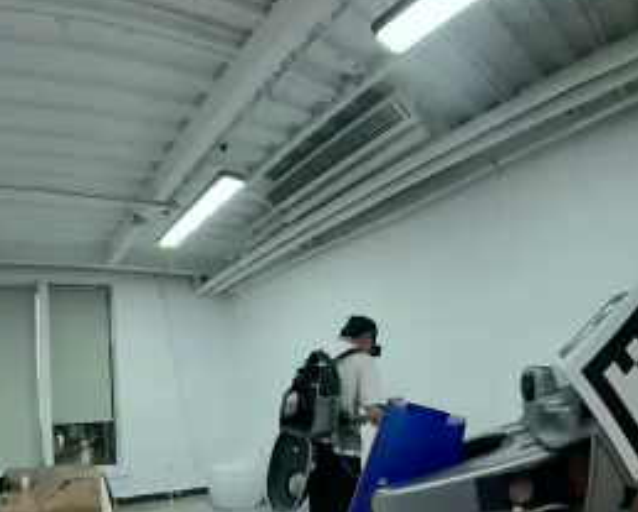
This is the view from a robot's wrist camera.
Q1. Checking: how far is the point at (409, 164) from my camera right now? Roughly is fine.
A1. Looks like 2.7 m.

Q2. I need to know: is the point at (330, 280) over 8 m from the camera?
A2. no

Q3. The point at (268, 216): more than 2 m from the lens or not?
A3. yes

Q4. Give the depth of the point at (33, 473) relative to the camera. Roughly is fine.
A4. Roughly 2.1 m from the viewpoint.

Q5. How do the point at (25, 342) and the point at (433, 493) compare, which is closer to the camera?
A5. The point at (433, 493), it seems.

